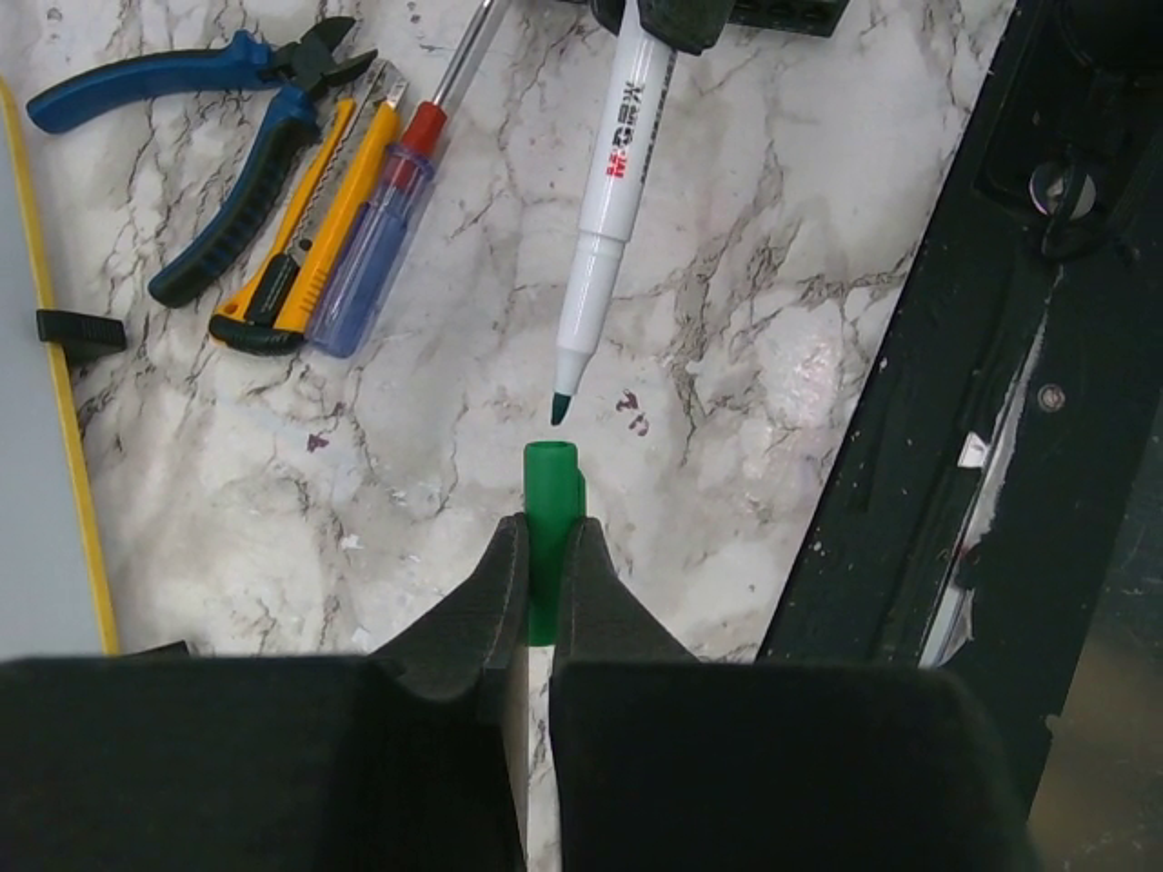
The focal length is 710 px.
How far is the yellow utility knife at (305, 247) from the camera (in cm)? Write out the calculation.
True size ~ 14.1 cm
Endpoints: (244, 351), (404, 81)
Size in pixels = sqrt((404 - 244)**2 + (351 - 81)**2) = 314 px
Distance from the camera = focal length * true size / size in pixels = 710 * 14.1 / 314 = 31.9 cm
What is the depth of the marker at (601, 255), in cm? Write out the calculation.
True size ~ 6.2 cm
Endpoints: (571, 398), (649, 36)
Size in pixels = sqrt((649 - 571)**2 + (398 - 36)**2) = 370 px
Distance from the camera = focal length * true size / size in pixels = 710 * 6.2 / 370 = 11.9 cm
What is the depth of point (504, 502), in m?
0.305
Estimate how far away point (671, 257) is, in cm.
32.3
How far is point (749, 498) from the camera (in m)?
0.308
